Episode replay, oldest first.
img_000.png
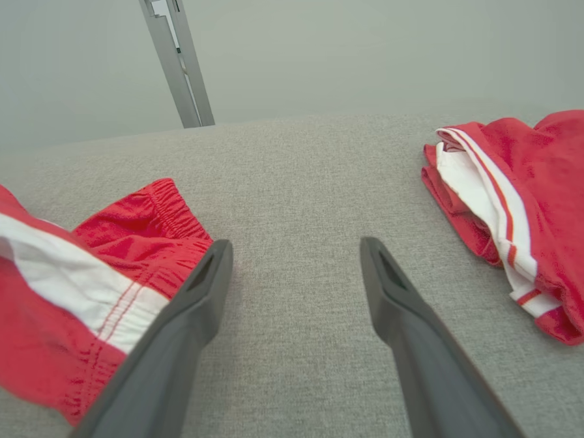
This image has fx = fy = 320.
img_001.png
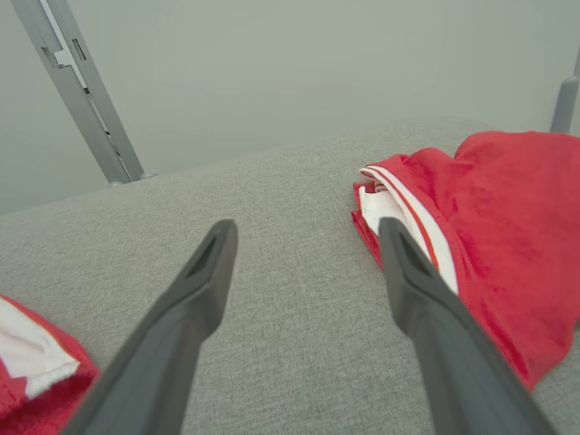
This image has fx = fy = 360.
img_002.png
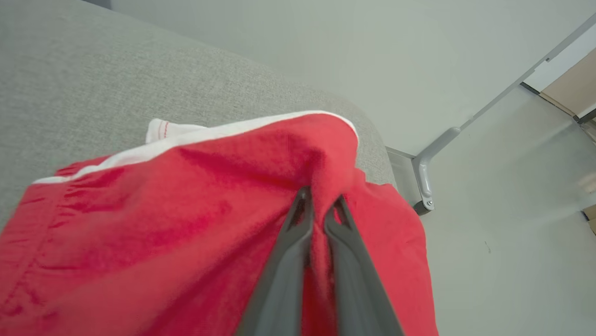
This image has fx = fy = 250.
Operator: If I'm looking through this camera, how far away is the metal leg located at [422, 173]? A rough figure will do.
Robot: About 84cm
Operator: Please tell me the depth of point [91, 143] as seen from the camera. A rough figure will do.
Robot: About 18cm
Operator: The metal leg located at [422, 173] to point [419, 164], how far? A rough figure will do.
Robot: About 3cm
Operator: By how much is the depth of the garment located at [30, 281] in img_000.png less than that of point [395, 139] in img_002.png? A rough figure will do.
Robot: 67cm
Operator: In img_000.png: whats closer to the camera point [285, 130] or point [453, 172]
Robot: Point [453, 172]
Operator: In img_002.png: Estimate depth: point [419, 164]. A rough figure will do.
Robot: About 85cm
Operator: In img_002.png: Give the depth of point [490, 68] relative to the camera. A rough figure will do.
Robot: About 60cm
